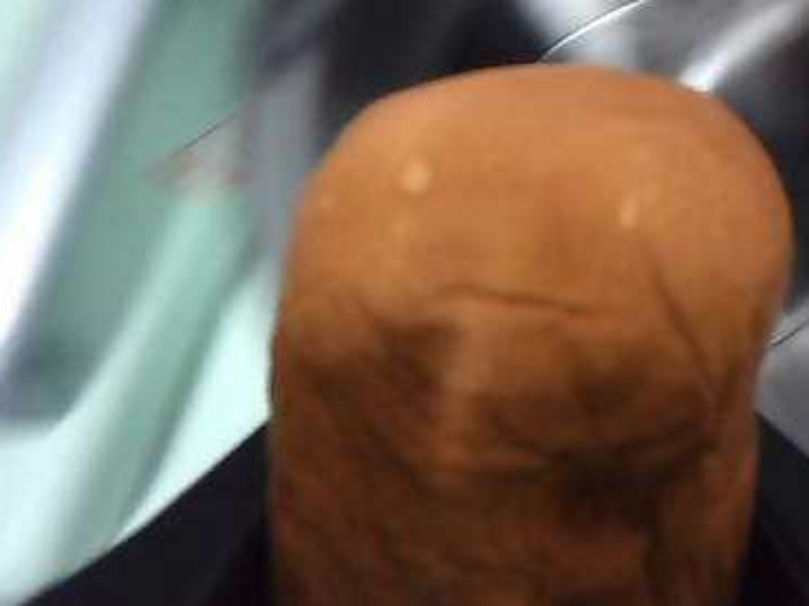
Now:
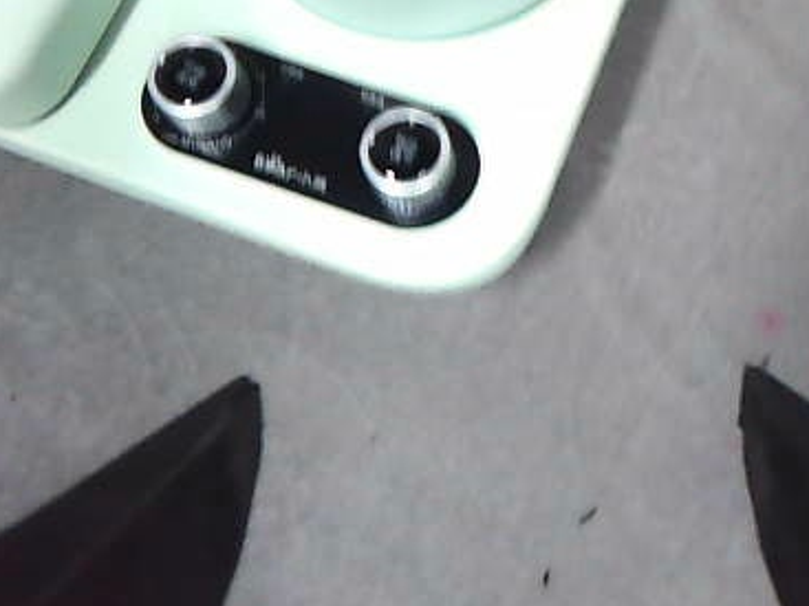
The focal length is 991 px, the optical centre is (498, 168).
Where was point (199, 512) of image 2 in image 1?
on the gripper
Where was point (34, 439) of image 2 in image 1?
out of view
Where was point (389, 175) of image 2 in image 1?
out of view
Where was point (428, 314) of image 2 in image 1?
out of view
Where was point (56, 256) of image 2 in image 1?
hidden
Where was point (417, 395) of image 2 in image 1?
out of view
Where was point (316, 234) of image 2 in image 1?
out of view
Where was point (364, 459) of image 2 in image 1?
out of view
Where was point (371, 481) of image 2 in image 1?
out of view
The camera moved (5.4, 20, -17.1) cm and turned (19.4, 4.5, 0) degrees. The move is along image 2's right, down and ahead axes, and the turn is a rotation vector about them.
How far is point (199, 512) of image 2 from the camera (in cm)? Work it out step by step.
In image 1: it moves with the camera, so can't triangulate
Estimated depth ≈ 10.1 cm
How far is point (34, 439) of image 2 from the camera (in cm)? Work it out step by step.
In image 1: out of view, so can't triangulate
Estimated depth ≈ 39.7 cm
